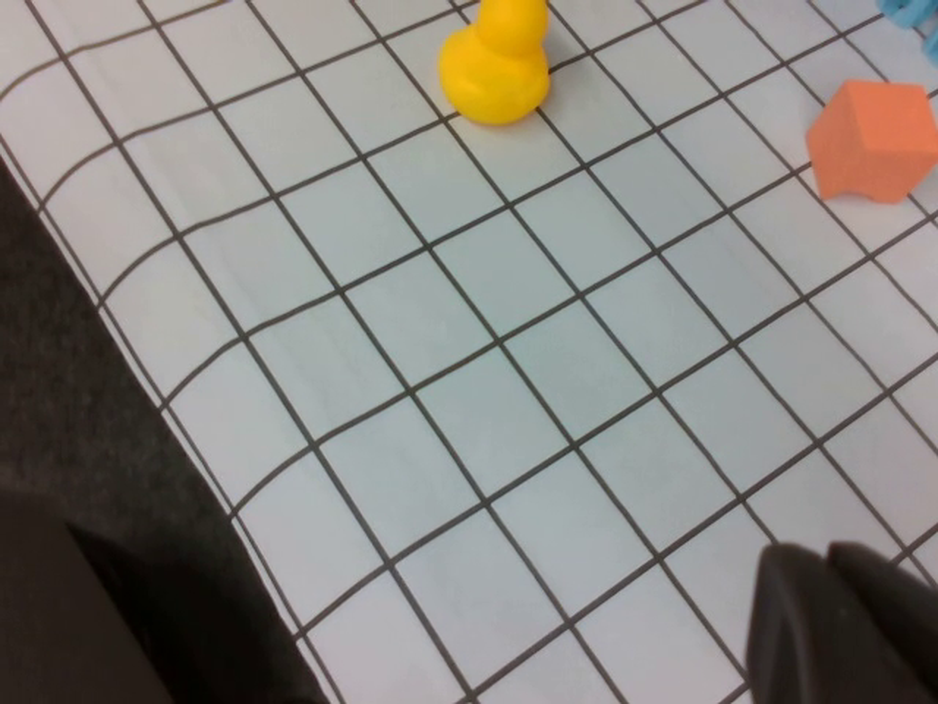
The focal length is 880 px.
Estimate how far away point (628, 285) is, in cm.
35.0
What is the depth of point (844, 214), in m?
0.38
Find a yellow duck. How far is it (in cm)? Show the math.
Pixel: (499, 66)
Endpoints: (438, 63), (547, 63)
Span in pixels = 547 - 438 = 109 px
Real span ≈ 4.5 cm
Distance = focal length * real span / span in pixels = 880 * 4.5 / 109 = 36.3 cm
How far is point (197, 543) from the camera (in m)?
1.15
